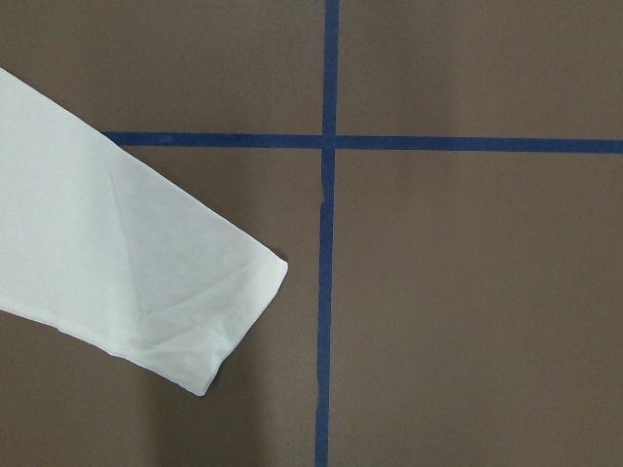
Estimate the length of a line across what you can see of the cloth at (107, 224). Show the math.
Real span ≈ 14.6 cm
Endpoints: (41, 322), (147, 166)
Apparent span = √((147 − 41)² + (322 − 166)²) = 189 px
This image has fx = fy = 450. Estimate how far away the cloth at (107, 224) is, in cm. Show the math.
Distance = focal length × real span ÷ apparent span = 450 × 14.6 ÷ 189 = 34.8 cm
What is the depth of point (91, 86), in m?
0.330
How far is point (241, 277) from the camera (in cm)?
33.8
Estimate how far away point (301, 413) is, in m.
0.348
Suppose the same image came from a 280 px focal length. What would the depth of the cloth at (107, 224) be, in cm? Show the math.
Distance = focal length × real span ÷ apparent span = 280 × 14.6 ÷ 189 = 21.6 cm
